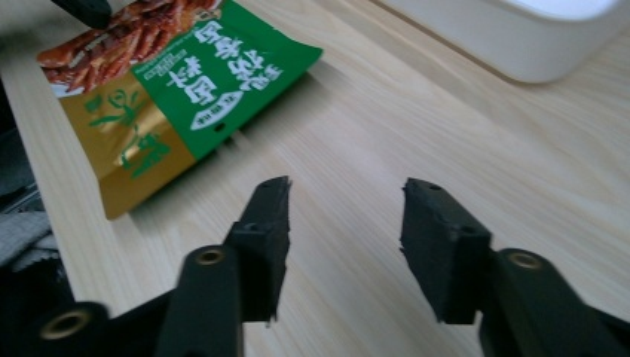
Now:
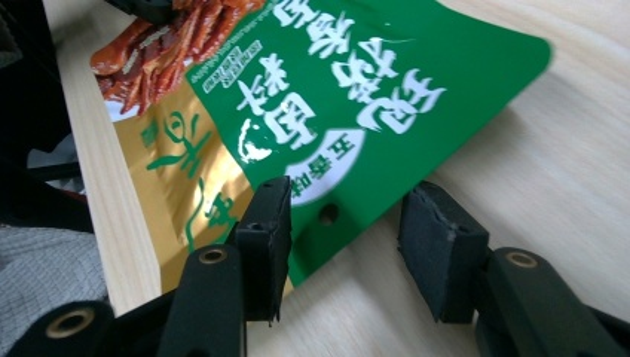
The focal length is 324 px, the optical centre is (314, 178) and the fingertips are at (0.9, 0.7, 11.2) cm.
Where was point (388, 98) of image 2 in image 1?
[257, 77]
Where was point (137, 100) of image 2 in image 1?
[82, 84]
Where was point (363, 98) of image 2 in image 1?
[244, 79]
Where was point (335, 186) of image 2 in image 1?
[224, 117]
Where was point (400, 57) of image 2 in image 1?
[265, 60]
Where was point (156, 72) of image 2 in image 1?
[104, 66]
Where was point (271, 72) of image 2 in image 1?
[191, 65]
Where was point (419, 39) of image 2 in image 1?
[275, 51]
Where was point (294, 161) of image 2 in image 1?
[202, 109]
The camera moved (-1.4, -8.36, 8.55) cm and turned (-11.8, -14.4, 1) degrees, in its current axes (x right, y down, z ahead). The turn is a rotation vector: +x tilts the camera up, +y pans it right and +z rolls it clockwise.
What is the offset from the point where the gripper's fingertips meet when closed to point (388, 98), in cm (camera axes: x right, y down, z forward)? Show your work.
Match in image 1: (257, 77)
Lens distortion: small
Corrected for the turn = (257, 77) rotated by (11.8, 14.4, -1) degrees = (335, 0)
Parallax in y = 0 - 98 = -98 px
Pixels from centre = 0 - 178 = -178 px
Depth = (focal length * move down - pixels from centre * move ahead) / parallax = (324 * (-8.36) - (-178) * 8.55) / (-98) = (-2708.64 - (-1521.9)) / (-98) = -1186.74 / (-98) = 12.1 cm
Right of the camera = (x - centre x) * depth / focal length = (388 - 314) * 12.1 / 324 = 2.8 cm
Down from the camera = (y - centre y) * depth / focal length = (98 - 178) * 12.1 / 324 = -3.0 cm
Offset = (right, down, depth) - fingertips = (2.8, -3.0, 12.1) - (0.9, 0.7, 11.2) = (1.9, -3.7, 0.9) cm
Between the fingers? no
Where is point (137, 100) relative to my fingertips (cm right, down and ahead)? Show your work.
Match in image 1: (82, 84)
Lens distortion: small
Corrected for the turn = (82, 84) rotated by (11.8, 14.4, -1) degrees = (174, 28)
Parallax in y = 28 - 100 = -72 px
Pixels from centre = 28 - 178 = -150 px
Depth = (focal length * move down - pixels from centre * move ahead) / parallax = (324 * (-8.36) - (-150) * 8.55) / (-72) = (-2708.64 - (-1282.5)) / (-72) = -1426.14 / (-72) = 19.8 cm
Right of the camera = (x - centre x) * depth / focal length = (137 - 314) * 19.8 / 324 = -10.8 cm
Down from the camera = (y - centre y) * depth / focal length = (100 - 178) * 19.8 / 324 = -4.8 cm
Offset = (right, down, depth) - fingertips = (-10.8, -4.8, 19.8) - (0.9, 0.7, 11.2) = (-11.7, -5.5, 8.6) cm
Between the fingers? no
